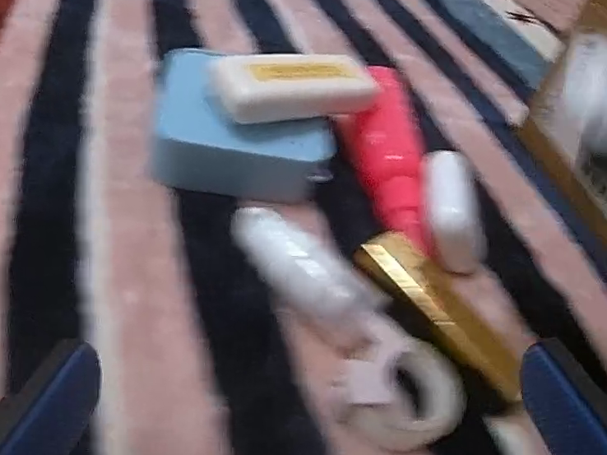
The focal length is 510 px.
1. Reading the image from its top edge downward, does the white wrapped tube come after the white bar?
yes
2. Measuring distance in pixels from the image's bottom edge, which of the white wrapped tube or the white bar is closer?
the white wrapped tube
